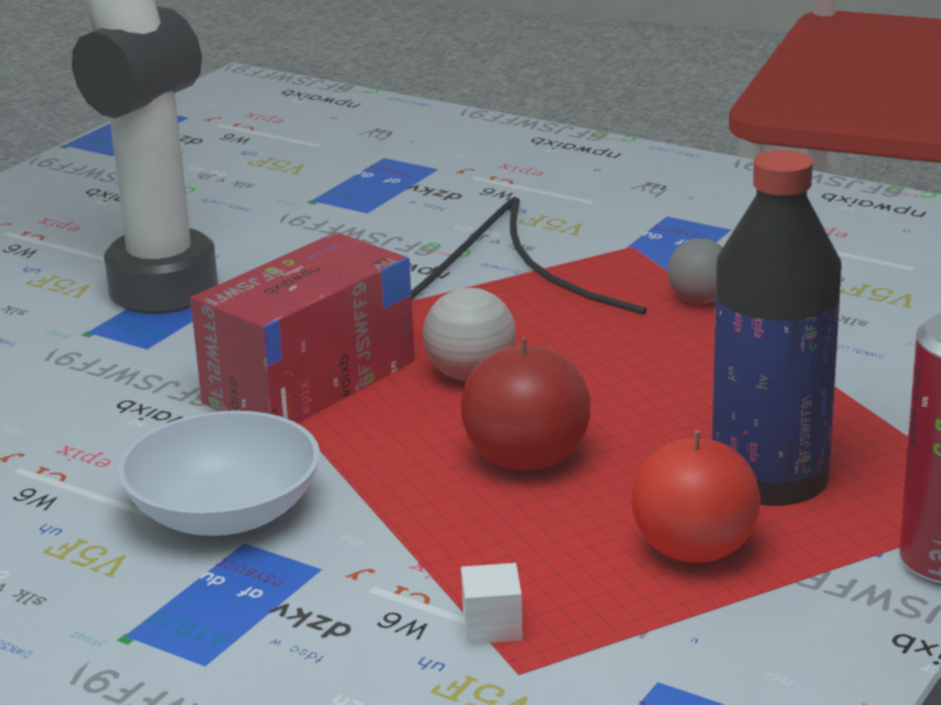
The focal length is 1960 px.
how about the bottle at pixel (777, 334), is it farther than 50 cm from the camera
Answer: Yes.
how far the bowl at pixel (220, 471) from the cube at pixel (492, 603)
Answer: The real-world distance between the bowl at pixel (220, 471) and the cube at pixel (492, 603) is approximately 22.3 cm.
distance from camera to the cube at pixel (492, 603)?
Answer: The cube at pixel (492, 603) appears at a camera distance of 95.0 cm.
